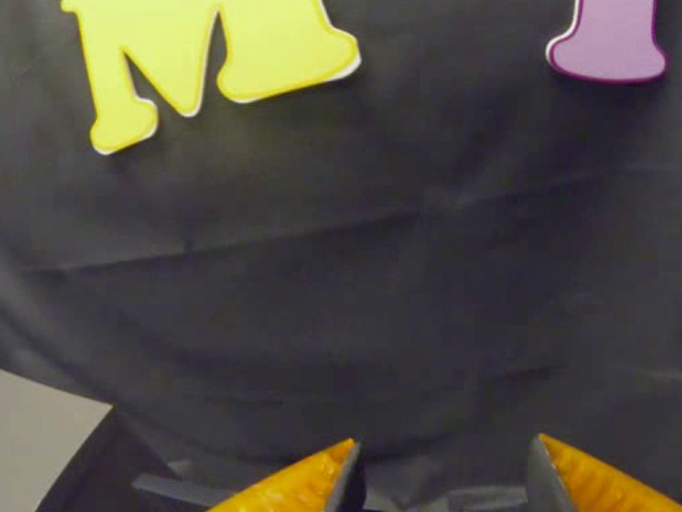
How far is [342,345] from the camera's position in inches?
23.65

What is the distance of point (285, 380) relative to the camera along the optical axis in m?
0.659

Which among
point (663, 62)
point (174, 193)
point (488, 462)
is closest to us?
point (663, 62)

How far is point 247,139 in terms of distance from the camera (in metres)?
0.451

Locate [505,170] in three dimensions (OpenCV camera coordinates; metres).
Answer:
(0.170, -0.106, 0.431)

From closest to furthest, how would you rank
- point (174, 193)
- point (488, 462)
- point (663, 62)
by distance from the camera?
point (663, 62)
point (174, 193)
point (488, 462)

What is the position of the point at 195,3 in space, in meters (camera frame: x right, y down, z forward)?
(-0.177, -0.299, 0.362)

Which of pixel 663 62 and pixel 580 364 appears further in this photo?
pixel 580 364

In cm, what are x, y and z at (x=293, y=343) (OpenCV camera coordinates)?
(-7.2, 14.2, 61.4)

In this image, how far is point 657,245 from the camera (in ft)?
1.398

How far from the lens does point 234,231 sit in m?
0.526

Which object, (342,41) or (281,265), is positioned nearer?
(342,41)

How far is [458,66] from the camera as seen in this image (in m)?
0.374

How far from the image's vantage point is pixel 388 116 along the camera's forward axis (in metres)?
0.414

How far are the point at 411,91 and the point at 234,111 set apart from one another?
0.608 feet

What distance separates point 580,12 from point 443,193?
27.1 cm

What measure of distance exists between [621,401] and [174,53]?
81.2 centimetres

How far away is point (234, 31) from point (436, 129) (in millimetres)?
243

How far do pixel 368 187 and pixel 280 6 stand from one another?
24.4 centimetres

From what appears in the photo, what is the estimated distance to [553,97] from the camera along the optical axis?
37.8 centimetres

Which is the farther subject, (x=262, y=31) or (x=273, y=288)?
(x=273, y=288)

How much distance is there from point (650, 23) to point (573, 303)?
1.351 ft

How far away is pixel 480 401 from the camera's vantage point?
622mm
